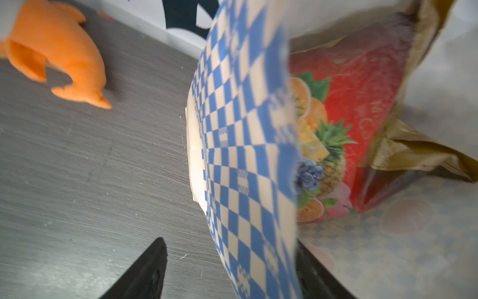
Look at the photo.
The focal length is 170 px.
Cam-frame end effector up/down to face the orange plush toy = up
lateral correction for the orange plush toy = left
end effector approach offset of the orange plush toy = 0.168 meters
